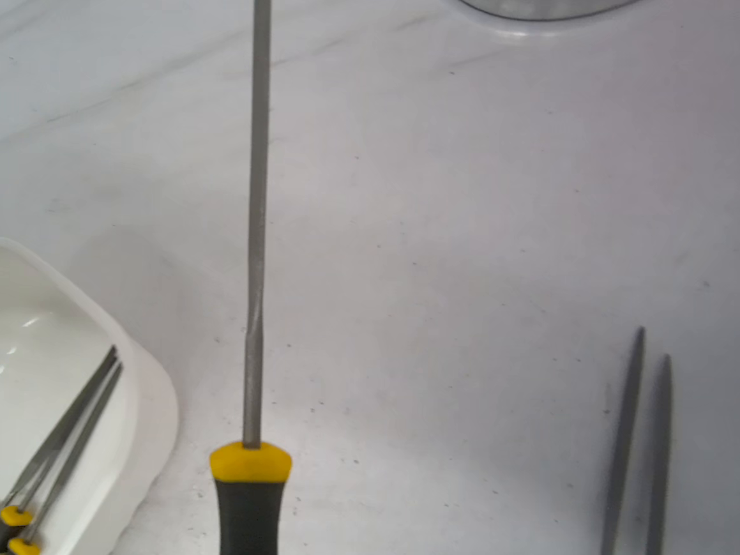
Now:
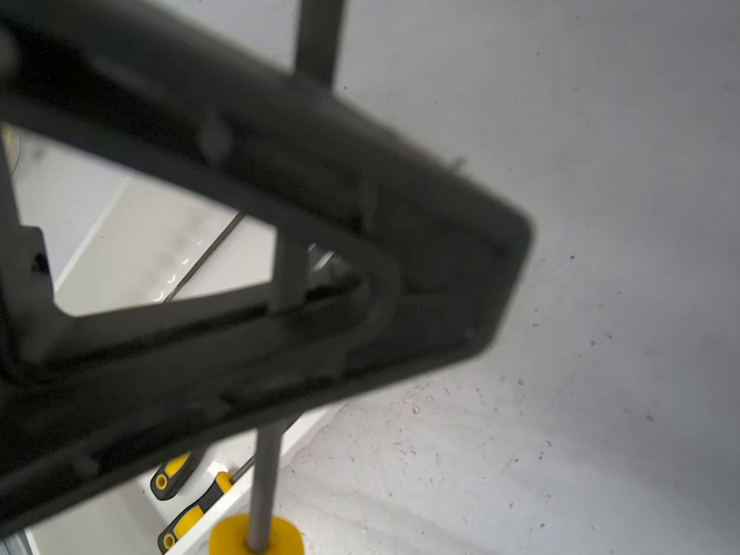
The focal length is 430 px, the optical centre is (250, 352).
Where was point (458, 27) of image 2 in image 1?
[196, 177]
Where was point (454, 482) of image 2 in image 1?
hidden
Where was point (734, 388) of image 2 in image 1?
[405, 433]
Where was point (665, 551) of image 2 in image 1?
out of view
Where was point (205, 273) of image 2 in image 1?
[5, 402]
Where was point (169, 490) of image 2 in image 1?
out of view
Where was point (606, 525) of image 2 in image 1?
out of view
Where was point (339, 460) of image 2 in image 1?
out of view
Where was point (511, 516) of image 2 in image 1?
out of view
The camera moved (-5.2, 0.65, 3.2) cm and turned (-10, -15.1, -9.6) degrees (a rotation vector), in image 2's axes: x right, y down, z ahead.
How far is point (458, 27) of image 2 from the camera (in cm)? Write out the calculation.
In image 1: (196, 177)
Lens distortion: small, but non-square pixels can throw off triangulation
Depth by eye ~ 22.7 cm
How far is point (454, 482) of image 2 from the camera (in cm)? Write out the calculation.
In image 1: hidden, so can't triangulate
Depth by eye ~ 19.6 cm
